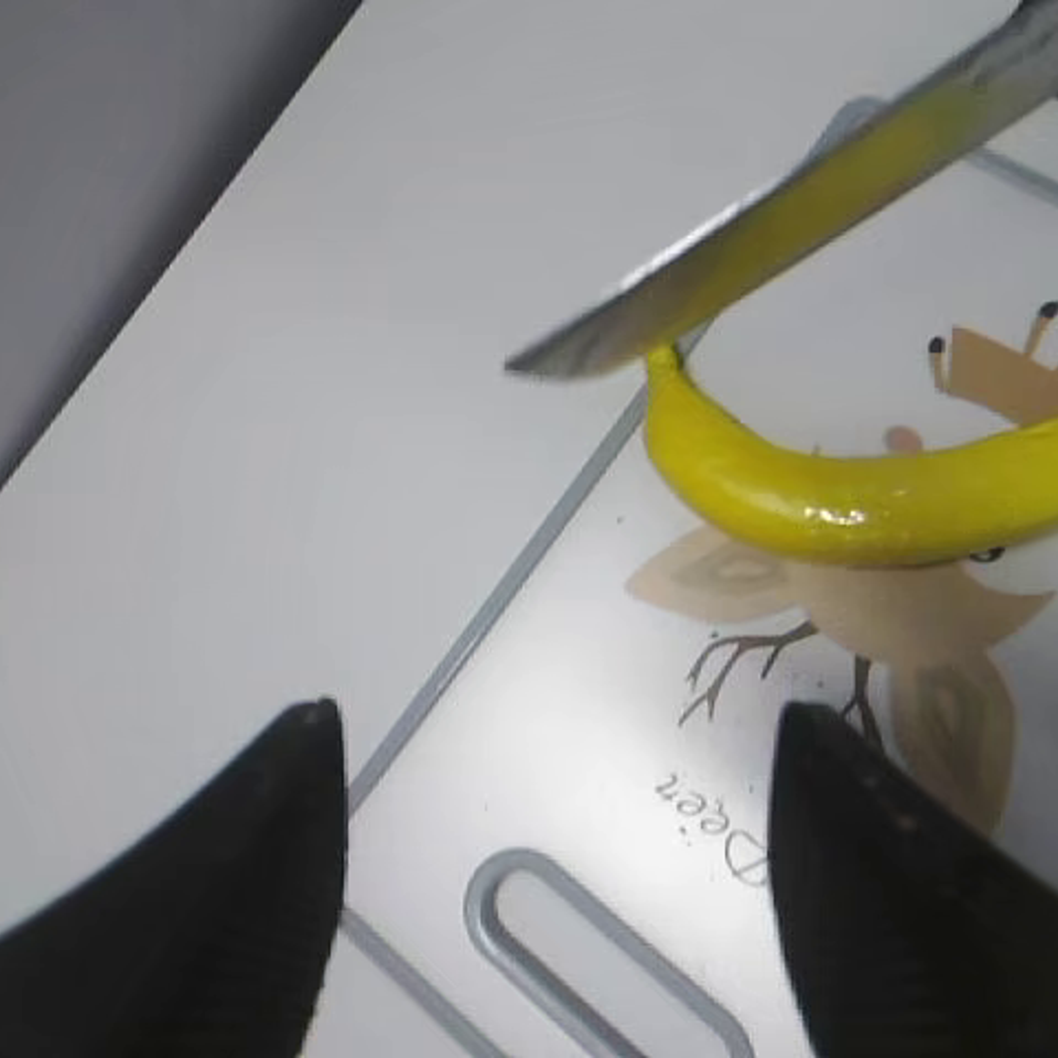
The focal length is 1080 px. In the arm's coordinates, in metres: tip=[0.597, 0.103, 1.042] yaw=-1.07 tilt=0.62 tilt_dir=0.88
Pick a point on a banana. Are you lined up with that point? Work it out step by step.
Banana: at (942, 505)
Going straight down, the gripper lands at: (734, 746)
Offset right in the picture ≈ 0.067 m
Offset up in the picture ≈ 0.075 m
Picture right, in the arm's axes = (cos(yaw), sin(yaw)) = (cos(-1.07), sin(-1.07)) = (0.480, -0.877)
Picture up, in the arm's axes = (-sin(yaw), cos(yaw)) = (0.877, 0.480)
Move = offset right × picture right + offset up × picture up = 0.067 × (0.480, -0.877) + 0.075 × (0.877, 0.480) = (0.098, -0.023) m
Goal = tip + move = (0.597, 0.103) + (0.098, -0.023) = (0.695, 0.080) m
Distance to move = √(0.098² + (-0.023)²) = 0.101 m
Lined up (within 0.02 m)? 0.101 ≥ 0.02, so no
